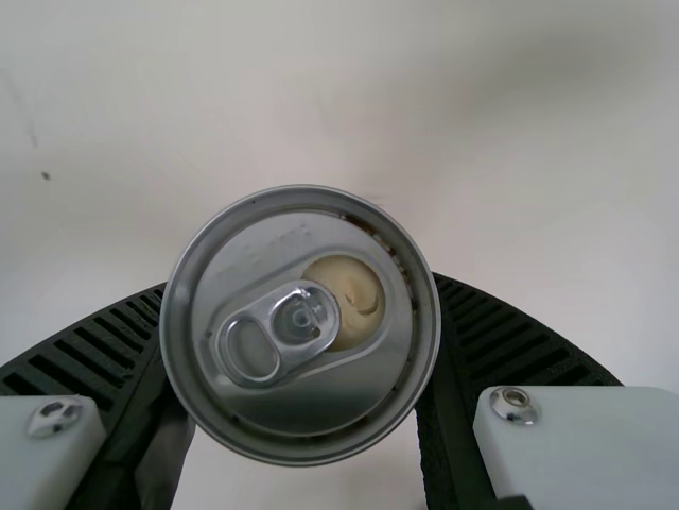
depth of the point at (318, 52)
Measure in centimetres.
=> 36.8 centimetres
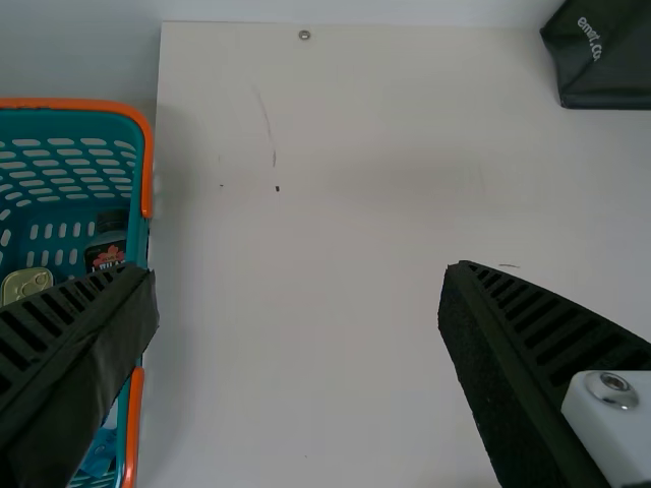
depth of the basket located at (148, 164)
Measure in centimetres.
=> 34.5 centimetres
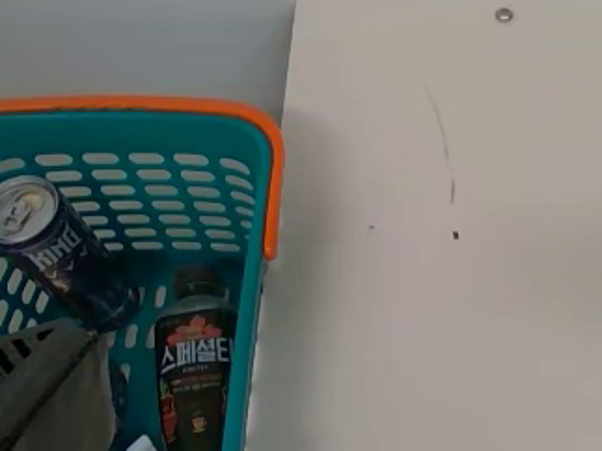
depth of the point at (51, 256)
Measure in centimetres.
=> 53.3 centimetres
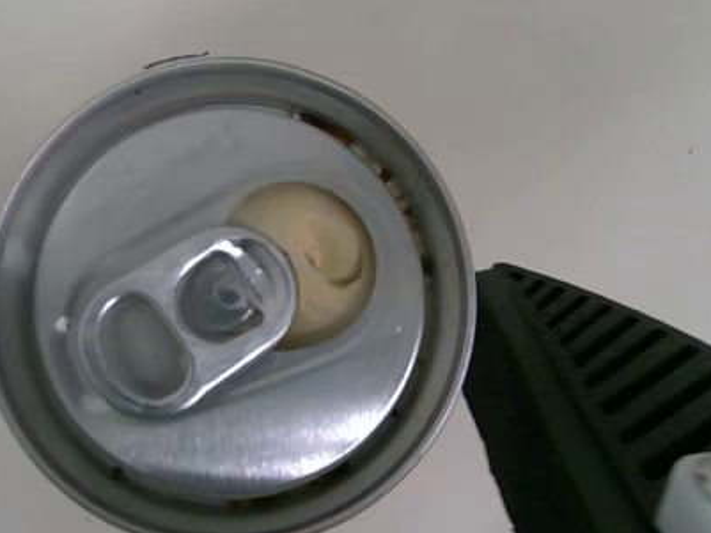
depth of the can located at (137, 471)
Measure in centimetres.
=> 9.6 centimetres
